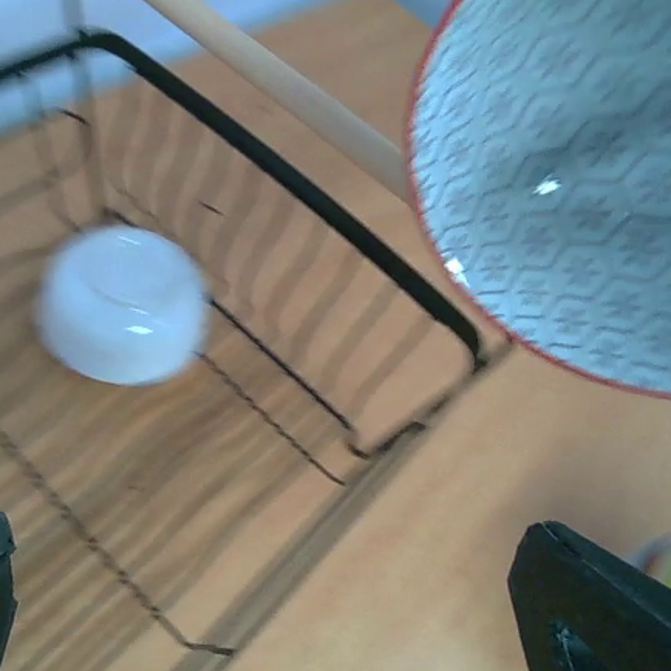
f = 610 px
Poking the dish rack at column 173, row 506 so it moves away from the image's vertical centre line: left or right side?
Right.
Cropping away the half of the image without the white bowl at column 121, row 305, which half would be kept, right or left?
Left.
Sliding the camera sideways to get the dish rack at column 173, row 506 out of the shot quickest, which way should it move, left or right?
Right.
